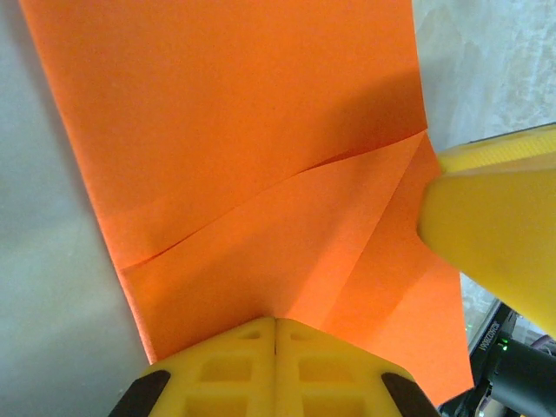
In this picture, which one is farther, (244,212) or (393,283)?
(393,283)

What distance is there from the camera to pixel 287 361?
68 millimetres

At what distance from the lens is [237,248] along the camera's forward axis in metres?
0.078

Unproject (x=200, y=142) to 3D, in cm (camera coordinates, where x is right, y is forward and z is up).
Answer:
(-1.4, 6.5, 1.3)

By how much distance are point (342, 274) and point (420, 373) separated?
0.173ft

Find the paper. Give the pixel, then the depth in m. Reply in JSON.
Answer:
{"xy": [261, 130], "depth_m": 0.075}

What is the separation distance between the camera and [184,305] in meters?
0.072

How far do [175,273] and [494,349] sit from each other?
14.66 inches

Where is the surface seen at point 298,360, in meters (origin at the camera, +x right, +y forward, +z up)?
(0.005, 0.070, -0.031)

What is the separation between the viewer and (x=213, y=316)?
78 mm

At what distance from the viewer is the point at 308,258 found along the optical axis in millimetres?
95

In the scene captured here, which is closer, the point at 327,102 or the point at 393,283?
the point at 327,102

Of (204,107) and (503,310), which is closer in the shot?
(204,107)

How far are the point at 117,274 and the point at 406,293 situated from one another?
9.0 centimetres

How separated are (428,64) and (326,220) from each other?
0.074 metres

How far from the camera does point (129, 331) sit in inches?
2.57

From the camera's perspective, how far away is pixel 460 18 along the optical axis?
13.1 centimetres

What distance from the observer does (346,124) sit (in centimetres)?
9.2
